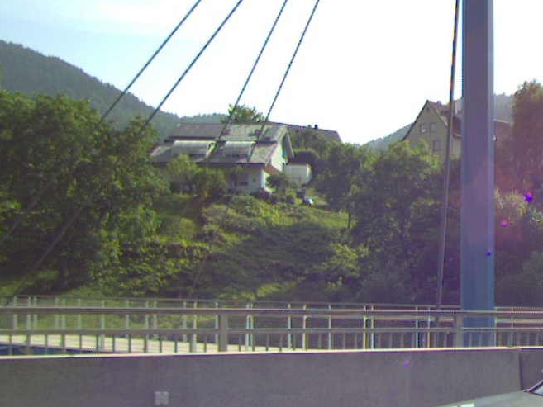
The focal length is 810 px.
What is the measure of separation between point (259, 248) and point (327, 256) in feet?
21.1

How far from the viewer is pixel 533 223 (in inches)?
2305

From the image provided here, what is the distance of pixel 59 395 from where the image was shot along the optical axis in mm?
5744

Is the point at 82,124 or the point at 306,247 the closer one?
the point at 82,124

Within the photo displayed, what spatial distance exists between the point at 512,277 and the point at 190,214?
115 ft

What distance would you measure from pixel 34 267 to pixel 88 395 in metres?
67.3

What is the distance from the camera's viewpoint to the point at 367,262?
7179cm

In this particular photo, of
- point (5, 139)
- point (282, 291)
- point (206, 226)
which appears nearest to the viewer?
point (282, 291)

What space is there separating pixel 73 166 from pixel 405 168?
27516 mm

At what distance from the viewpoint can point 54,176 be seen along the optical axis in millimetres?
67584

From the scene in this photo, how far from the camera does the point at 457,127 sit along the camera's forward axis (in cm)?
1662

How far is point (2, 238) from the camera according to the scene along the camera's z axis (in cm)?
6390

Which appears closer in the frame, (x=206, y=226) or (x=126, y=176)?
(x=126, y=176)

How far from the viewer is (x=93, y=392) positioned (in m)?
5.82

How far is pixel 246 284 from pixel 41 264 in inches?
649

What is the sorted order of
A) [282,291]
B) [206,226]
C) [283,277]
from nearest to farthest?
[282,291]
[283,277]
[206,226]

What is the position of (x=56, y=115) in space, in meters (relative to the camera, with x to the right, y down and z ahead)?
(-14.99, -5.82, 64.74)

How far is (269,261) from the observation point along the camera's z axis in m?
73.3

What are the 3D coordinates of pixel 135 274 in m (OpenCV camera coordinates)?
(-10.42, 5.59, 68.39)

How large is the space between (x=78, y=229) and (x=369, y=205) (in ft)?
80.4

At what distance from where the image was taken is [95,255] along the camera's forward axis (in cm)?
6364

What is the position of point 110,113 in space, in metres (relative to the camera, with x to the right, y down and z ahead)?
(-11.77, -6.37, 67.45)
